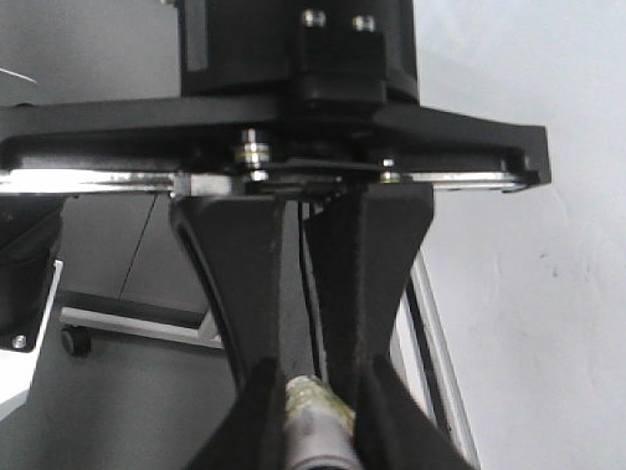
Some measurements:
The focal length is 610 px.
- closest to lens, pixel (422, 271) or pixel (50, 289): pixel (50, 289)
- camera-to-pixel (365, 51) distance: 13.9 centimetres
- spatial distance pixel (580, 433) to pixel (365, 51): 28.9 centimetres
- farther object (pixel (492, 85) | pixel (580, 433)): pixel (492, 85)
